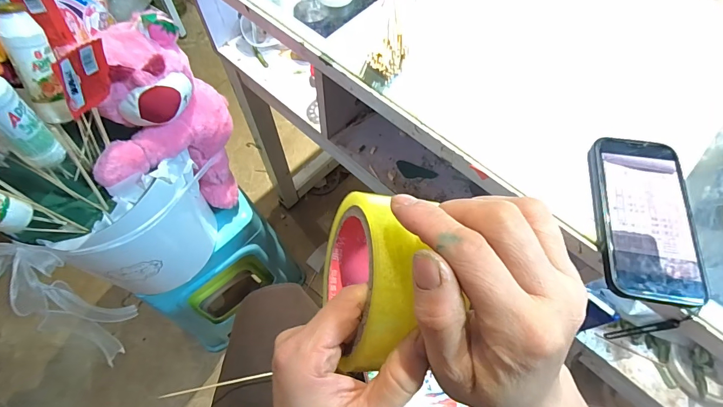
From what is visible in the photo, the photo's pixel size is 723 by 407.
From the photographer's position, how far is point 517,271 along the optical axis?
14.4 centimetres

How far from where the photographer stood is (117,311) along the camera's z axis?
58.0cm

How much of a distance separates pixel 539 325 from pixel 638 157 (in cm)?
31.8

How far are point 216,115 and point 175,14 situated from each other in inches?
50.36

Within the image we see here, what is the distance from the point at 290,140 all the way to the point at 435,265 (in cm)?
121.6

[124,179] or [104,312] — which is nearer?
[124,179]

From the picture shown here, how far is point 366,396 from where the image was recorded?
17.0 centimetres

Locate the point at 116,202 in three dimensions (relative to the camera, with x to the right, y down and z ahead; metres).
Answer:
(-0.309, -0.001, 0.442)

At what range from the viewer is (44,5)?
368mm

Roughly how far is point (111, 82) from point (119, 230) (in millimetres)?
180

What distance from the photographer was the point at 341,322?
0.172 m

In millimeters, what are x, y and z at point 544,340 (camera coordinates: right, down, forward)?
(66, 50, 134)

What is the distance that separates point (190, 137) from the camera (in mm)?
501

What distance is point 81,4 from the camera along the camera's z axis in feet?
1.378

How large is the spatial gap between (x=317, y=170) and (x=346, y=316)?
41.65 inches

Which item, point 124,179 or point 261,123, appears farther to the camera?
point 261,123

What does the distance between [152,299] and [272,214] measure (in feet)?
1.827

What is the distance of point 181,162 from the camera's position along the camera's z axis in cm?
51.5

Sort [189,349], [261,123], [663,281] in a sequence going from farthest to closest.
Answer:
[189,349], [261,123], [663,281]

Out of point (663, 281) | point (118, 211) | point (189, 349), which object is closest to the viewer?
point (663, 281)

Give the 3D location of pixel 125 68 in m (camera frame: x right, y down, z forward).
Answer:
(-0.265, -0.152, 0.400)

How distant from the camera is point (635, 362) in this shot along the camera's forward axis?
44.9cm

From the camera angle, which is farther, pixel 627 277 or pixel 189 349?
pixel 189 349
